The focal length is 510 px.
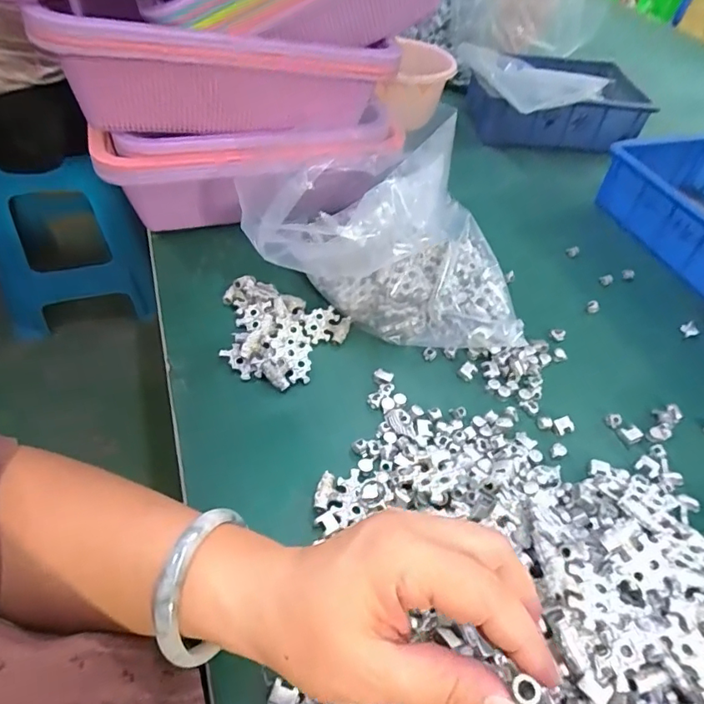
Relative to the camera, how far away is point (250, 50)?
40.1 centimetres

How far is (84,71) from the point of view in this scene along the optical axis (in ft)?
1.237

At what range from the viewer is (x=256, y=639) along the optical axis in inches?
7.73

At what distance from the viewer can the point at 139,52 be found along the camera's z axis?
37.4 cm

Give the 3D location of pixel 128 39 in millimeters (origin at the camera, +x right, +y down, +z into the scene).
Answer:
(-162, -226, 365)

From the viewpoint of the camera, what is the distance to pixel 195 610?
8.41 inches

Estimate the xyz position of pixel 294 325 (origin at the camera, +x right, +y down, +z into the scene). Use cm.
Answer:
(-5.0, -2.3, 43.4)

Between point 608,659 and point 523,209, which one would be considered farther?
point 523,209

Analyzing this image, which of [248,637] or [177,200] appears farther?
[177,200]

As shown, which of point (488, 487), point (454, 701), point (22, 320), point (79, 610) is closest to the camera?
point (454, 701)

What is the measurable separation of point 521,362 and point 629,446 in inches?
4.06

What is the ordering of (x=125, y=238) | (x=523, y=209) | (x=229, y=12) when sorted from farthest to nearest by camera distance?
(x=125, y=238), (x=523, y=209), (x=229, y=12)

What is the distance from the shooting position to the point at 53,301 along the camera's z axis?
49.69 inches

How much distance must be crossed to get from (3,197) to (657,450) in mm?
1277

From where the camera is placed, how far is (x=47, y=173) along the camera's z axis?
1.005 m

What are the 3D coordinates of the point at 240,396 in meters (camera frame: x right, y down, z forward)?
(-0.089, 0.036, 0.403)

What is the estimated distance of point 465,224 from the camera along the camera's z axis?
1.502 feet

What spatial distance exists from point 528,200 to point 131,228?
35.71 inches

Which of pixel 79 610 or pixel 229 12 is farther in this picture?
pixel 229 12

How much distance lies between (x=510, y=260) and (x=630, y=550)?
328 millimetres

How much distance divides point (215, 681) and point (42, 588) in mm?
104

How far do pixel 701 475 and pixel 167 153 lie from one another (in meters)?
0.507

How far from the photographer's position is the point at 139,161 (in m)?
0.436
